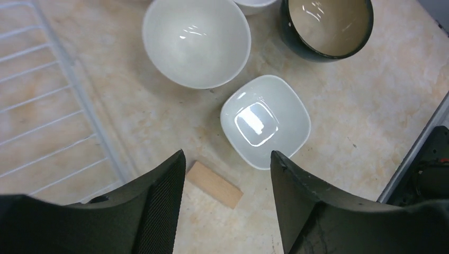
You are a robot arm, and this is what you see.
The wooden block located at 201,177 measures 2.6 cm across.
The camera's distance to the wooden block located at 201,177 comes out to 28.8 cm.
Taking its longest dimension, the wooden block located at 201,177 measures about 7.4 cm.
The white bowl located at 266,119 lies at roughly 32.5 cm from the camera.
